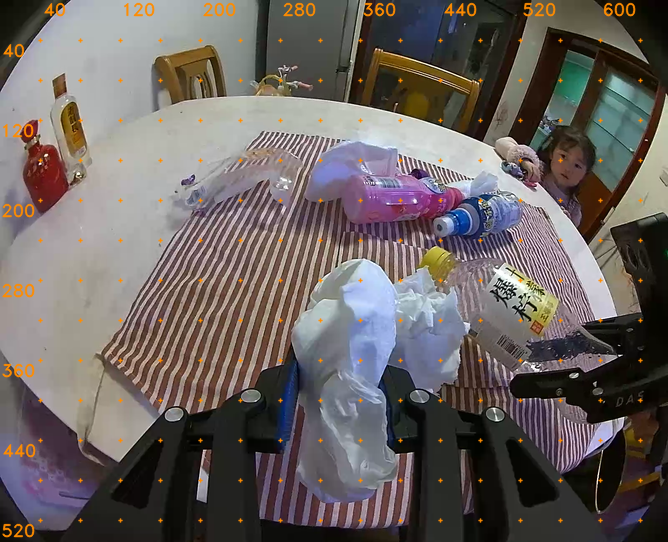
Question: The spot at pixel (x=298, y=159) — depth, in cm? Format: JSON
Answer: {"answer_cm": 32.8}

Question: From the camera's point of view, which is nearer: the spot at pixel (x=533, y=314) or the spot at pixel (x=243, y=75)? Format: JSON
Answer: {"answer": "spot at pixel (x=533, y=314)"}

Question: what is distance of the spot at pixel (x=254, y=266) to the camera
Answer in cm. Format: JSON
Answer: {"answer_cm": 22.7}

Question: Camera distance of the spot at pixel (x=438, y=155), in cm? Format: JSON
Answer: {"answer_cm": 45.3}

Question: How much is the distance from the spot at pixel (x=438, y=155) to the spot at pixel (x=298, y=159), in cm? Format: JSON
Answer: {"answer_cm": 30.7}

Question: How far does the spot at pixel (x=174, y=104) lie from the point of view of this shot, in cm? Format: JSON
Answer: {"answer_cm": 54.9}

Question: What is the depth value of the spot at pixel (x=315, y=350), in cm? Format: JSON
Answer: {"answer_cm": 10.3}

